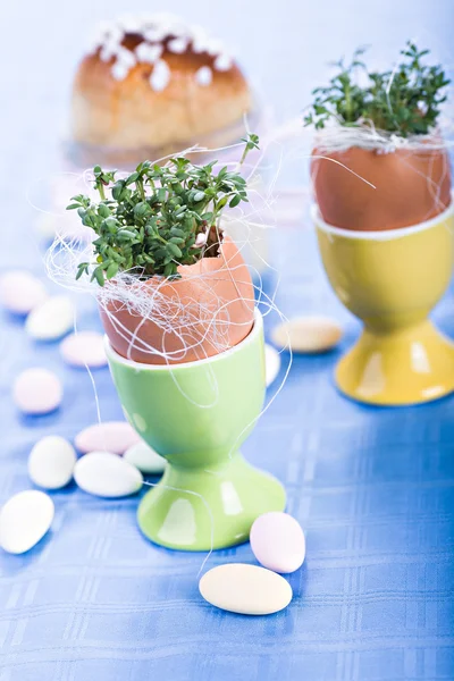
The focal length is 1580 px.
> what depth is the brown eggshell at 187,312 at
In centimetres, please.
45.7 centimetres.
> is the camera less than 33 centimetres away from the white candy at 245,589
No.
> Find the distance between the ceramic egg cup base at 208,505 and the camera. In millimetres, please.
496 millimetres.
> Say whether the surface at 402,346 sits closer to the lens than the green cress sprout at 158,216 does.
No.
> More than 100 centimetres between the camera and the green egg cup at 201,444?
No.
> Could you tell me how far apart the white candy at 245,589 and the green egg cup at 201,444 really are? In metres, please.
0.049 metres.
